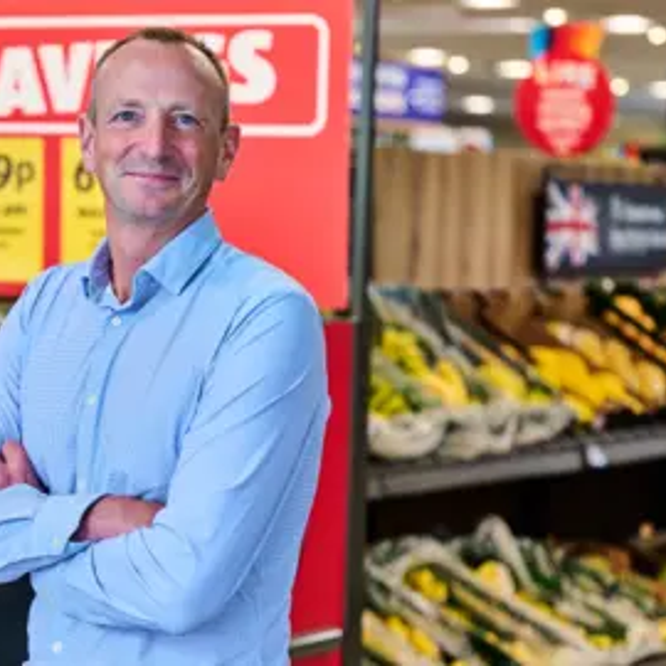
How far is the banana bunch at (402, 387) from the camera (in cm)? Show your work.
Endpoints: (374, 348), (439, 405)
Real size ≈ 20.5 cm
Apparent size = √((439 − 374)² + (405 − 348)²) = 86 px
Focal length ≈ 1970 px
Depth = focal length × real size / apparent size = 1970 × 20.5 / 86 = 469.6 cm
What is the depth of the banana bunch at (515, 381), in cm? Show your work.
Endpoints: (480, 365), (541, 403)
Real size ≈ 18.6 cm
Apparent size = √((541 − 480)² + (403 − 365)²) = 72 px
Depth = focal length × real size / apparent size = 1970 × 18.6 / 72 = 508.9 cm
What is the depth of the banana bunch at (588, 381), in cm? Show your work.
Endpoints: (530, 347), (650, 406)
Real size ≈ 37.1 cm
Apparent size = √((650 − 530)² + (406 − 347)²) = 134 px
Depth = focal length × real size / apparent size = 1970 × 37.1 / 134 = 545.4 cm
